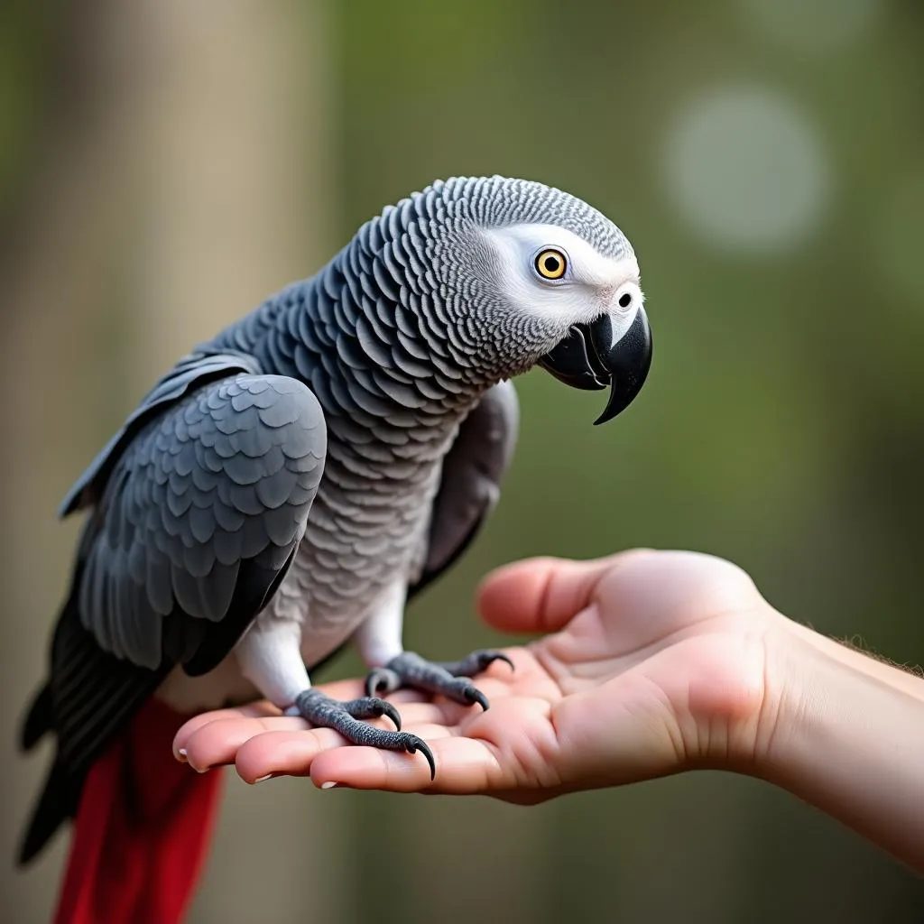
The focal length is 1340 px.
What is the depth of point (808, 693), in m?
0.389
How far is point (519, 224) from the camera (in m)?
0.380
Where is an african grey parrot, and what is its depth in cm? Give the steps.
Pixel: (331, 467)
Edges: (22, 855), (589, 208)
Apparent span = sqrt((589 - 22)^2 + (855 - 208)^2) = 860 px
Real span ≈ 26.0 cm
Depth = focal length * real span / apparent span = 1340 * 26.0 / 860 = 40.5 cm
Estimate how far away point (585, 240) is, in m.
0.377
